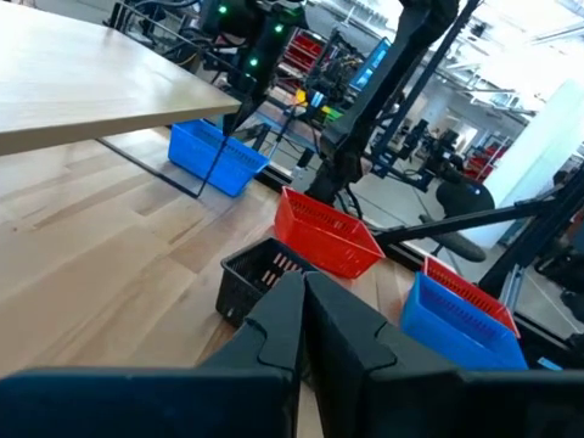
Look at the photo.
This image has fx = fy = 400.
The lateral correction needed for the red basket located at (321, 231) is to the right.
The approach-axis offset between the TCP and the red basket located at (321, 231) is 40.9 cm.
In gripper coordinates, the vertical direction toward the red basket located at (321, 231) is down.
